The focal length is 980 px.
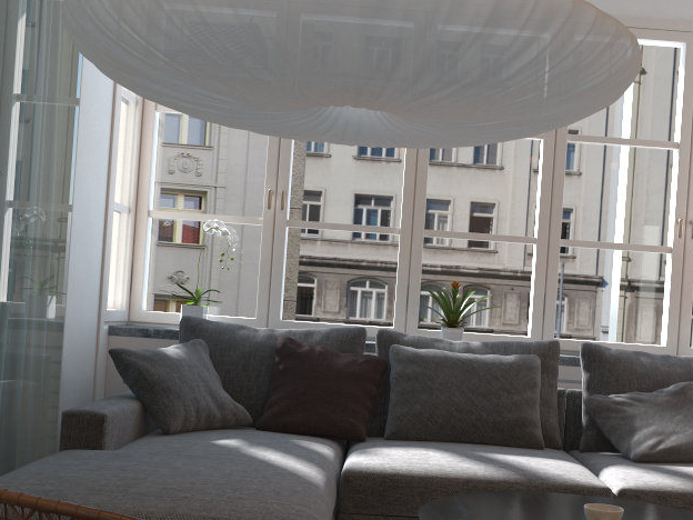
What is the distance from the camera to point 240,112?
2.58 meters

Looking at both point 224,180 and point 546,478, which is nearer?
point 546,478

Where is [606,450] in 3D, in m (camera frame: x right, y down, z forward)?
(1.11, 0.81, 4.09)

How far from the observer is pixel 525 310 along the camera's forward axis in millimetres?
57606

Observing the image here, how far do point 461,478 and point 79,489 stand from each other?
134cm

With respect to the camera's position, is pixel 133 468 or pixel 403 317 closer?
pixel 133 468

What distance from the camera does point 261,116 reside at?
103 inches

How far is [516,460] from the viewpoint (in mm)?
3610

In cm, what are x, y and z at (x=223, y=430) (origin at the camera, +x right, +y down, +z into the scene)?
(-49, 68, 394)

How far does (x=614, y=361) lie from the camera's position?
167 inches

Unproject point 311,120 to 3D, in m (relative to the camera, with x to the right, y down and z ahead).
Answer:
(-0.09, -0.38, 2.70)

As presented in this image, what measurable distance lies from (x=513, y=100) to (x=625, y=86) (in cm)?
37

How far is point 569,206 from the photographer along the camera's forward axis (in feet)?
188

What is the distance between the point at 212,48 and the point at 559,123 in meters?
0.98

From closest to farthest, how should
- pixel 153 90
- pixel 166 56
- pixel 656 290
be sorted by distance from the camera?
1. pixel 166 56
2. pixel 153 90
3. pixel 656 290

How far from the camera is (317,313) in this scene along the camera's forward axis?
61.7m

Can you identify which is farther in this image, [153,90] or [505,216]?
[505,216]

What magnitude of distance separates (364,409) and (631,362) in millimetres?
1204

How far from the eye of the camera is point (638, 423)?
3.91 meters

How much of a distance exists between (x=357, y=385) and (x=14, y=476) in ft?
5.29

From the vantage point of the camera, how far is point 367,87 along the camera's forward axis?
7.27 ft

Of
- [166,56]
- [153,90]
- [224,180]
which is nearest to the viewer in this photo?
[166,56]

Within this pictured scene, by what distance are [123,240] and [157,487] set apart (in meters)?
17.7
